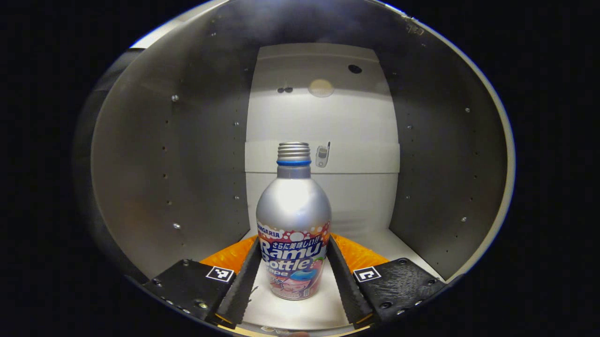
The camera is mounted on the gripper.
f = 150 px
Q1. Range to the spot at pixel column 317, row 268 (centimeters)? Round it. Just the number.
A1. 11

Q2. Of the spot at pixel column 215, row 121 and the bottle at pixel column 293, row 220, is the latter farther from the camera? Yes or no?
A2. No

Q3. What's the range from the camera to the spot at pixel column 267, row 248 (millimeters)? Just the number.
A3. 99

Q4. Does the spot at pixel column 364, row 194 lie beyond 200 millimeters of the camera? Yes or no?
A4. Yes

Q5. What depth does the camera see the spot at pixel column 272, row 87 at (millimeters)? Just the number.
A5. 310

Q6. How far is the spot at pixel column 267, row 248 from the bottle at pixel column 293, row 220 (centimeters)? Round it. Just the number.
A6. 4

